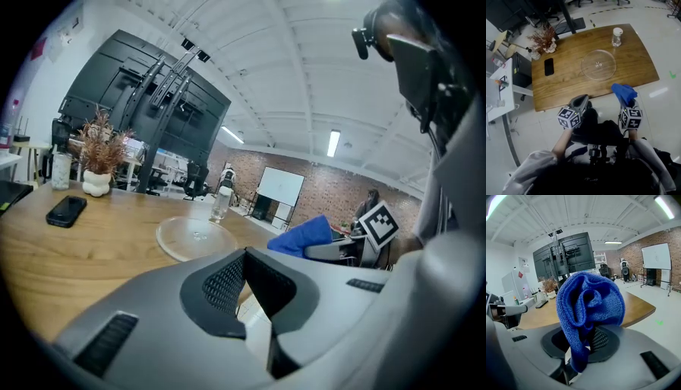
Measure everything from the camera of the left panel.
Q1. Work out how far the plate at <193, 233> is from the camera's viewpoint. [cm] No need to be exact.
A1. Maybe 34 cm.

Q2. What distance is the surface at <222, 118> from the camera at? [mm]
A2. It's about 925 mm away.

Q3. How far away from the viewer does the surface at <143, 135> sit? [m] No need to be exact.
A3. Roughly 0.52 m from the viewpoint.

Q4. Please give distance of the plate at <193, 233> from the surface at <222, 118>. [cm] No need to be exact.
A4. Roughly 100 cm in a straight line.

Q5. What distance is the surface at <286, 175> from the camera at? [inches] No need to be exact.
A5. Roughly 118 in from the viewpoint.

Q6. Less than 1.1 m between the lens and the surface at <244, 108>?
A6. no

